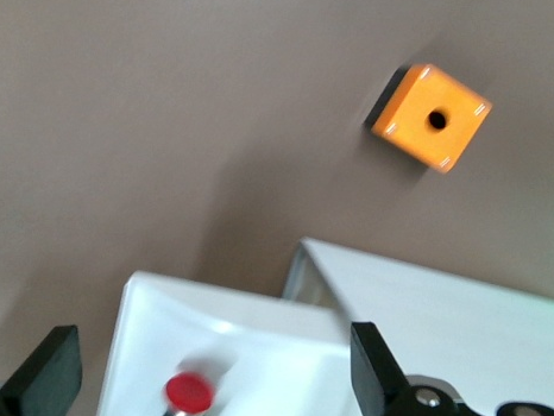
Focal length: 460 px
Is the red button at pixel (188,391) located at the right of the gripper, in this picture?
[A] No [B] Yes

[A] No

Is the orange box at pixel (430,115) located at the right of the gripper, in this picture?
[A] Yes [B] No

[A] Yes

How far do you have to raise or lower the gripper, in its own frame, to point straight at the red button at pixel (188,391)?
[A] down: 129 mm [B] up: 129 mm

[A] down: 129 mm

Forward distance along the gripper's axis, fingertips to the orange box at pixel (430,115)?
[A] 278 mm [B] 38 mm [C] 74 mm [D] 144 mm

[A] 278 mm

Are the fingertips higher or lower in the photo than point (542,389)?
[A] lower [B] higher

[B] higher

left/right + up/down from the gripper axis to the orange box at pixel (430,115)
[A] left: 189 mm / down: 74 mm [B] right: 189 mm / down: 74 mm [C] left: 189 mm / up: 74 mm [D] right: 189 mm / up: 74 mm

[D] right: 189 mm / up: 74 mm

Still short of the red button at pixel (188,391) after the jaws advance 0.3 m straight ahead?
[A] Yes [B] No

[B] No

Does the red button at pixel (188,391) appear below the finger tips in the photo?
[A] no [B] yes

[B] yes

